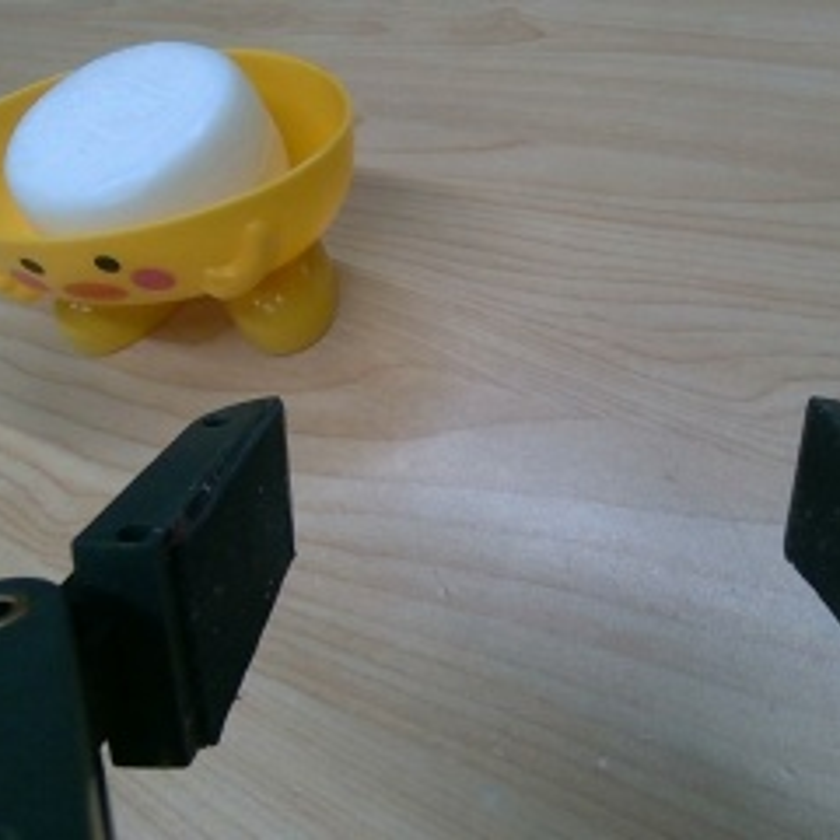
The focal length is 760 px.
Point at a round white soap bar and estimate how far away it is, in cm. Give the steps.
Location: (148, 138)
Edge pixels: (8, 184), (252, 95)
Apparent span = √((252 - 8)² + (184 - 95)²) = 260 px
Actual span ≈ 6.1 cm
Distance = focal length × actual span / apparent span = 760 × 6.1 / 260 = 17.8 cm
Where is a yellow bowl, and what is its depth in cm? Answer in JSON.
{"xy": [236, 253], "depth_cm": 17.8}
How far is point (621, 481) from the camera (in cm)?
17.4
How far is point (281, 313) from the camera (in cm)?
20.6
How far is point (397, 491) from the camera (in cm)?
18.3
